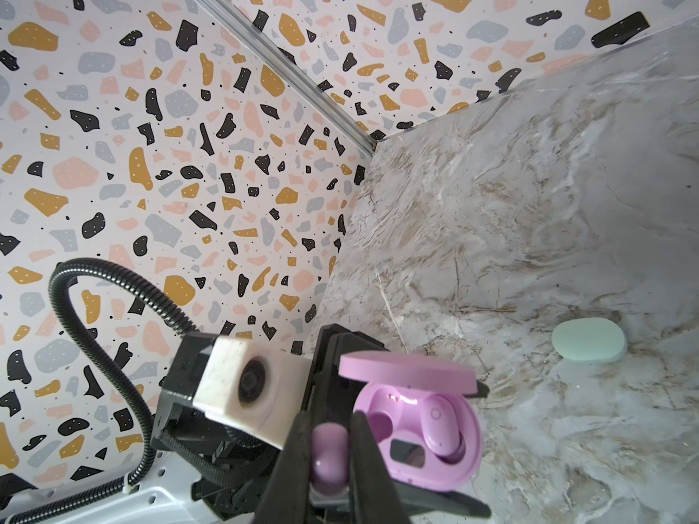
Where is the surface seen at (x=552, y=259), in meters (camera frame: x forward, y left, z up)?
(0.393, -0.258, 0.003)

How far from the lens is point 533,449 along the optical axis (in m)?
0.334

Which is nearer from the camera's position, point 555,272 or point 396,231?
point 555,272

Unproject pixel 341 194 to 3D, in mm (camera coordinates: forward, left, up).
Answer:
(840, 26, 182)

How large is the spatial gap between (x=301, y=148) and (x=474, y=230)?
1.570 ft

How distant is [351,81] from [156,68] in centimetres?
41.2

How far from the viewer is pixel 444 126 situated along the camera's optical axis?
0.647m

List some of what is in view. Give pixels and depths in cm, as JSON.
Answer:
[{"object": "closed mint case", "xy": [588, 340], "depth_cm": 31.7}, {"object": "lid", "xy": [406, 365], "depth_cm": 11.6}, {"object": "seated pink earbud", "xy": [439, 427], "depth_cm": 12.5}, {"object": "open well", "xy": [379, 421], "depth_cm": 14.7}, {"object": "pink charging case", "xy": [416, 453], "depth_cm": 12.9}]

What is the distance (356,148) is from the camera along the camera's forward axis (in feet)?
2.824

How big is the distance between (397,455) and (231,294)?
24.17 inches

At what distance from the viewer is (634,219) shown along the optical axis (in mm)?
350

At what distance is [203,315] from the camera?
63.4 cm

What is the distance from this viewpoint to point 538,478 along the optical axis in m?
0.321

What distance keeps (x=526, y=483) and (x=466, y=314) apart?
7.55 inches

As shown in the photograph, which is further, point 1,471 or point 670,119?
point 1,471

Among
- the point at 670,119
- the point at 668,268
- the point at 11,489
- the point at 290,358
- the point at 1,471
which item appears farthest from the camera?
the point at 1,471

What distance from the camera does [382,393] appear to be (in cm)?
14.9

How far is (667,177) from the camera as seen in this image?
34.4 cm
